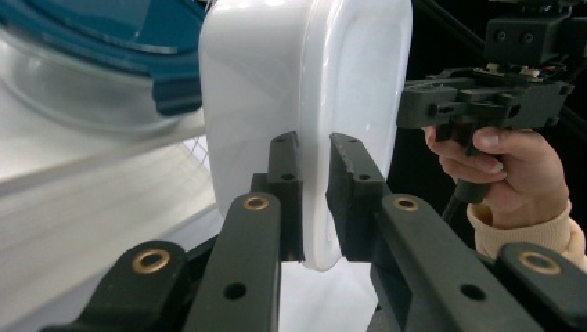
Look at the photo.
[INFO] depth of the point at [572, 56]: 21.0cm.
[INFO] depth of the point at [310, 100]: 11.1cm.
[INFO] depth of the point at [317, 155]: 11.7cm.
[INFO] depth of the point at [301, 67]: 11.0cm.
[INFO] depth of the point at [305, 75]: 10.9cm.
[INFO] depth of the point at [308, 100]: 11.2cm.
